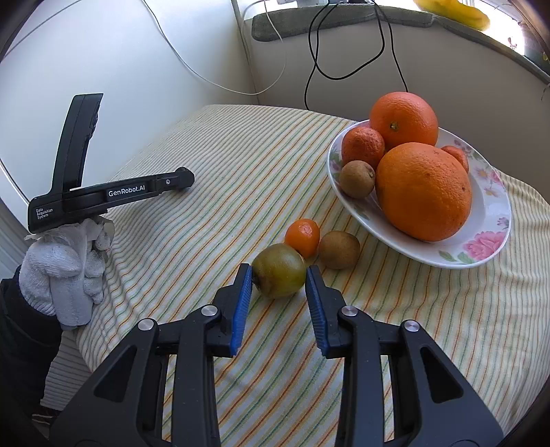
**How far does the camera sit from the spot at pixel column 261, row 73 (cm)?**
46.7 cm

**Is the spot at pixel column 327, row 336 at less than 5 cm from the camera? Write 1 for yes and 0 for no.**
0

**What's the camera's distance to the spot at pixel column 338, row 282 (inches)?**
5.1 in

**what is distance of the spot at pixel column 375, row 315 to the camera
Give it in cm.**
10.9 cm

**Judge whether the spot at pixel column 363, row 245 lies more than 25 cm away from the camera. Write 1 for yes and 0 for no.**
0

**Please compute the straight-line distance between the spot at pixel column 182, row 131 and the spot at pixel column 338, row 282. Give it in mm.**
362 mm

